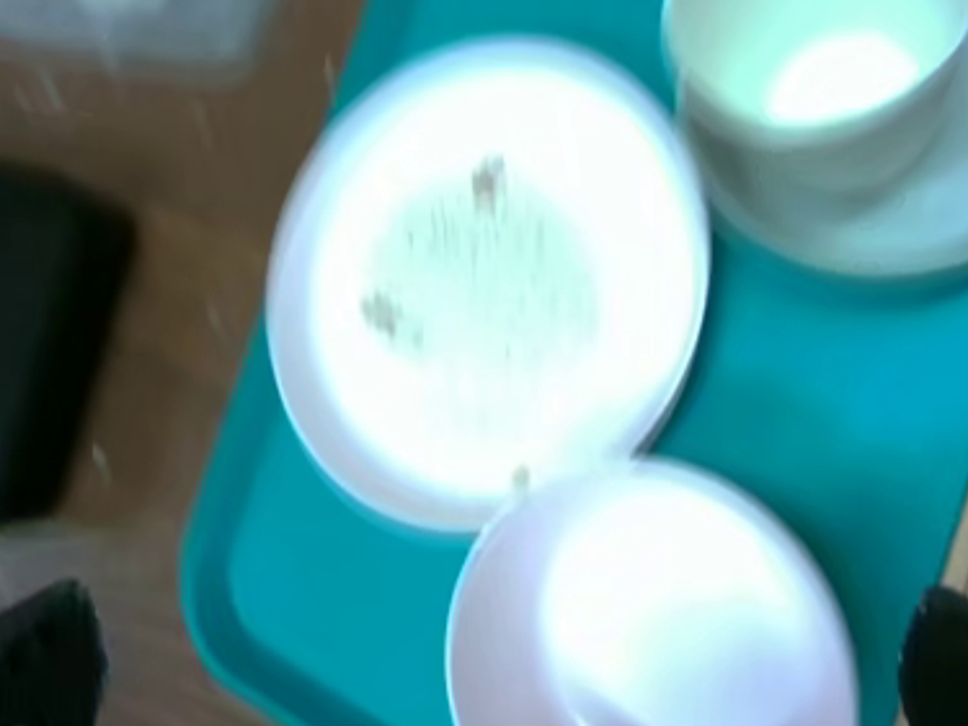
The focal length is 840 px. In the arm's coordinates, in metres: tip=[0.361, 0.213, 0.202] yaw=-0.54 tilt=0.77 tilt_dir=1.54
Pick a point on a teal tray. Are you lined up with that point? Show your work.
Teal tray: pixel (835, 404)
Going straight down, the gripper lands at: (758, 559)
Gap right in the image ~ 0.025 m
Gap up in the image ~ 0.049 m
Image right, in the arm's axes = (cos(yaw), sin(yaw)) = (cos(-0.54), sin(-0.54)) = (0.858, -0.514)
Image up, in the arm's axes = (-sin(yaw), cos(yaw)) = (0.514, 0.858)
Move = gap right * image right + gap up * image up = 0.025 * (0.858, -0.514) + 0.049 * (0.514, 0.858) = (0.047, 0.029) m
New position = tip + move = (0.361, 0.213) + (0.047, 0.029) = (0.408, 0.242) m
Distance to move = sqrt(0.047**2 + 0.029**2) = 0.055 m
Lined up (within 0.02 m)? 0.055 >= 0.02, so no
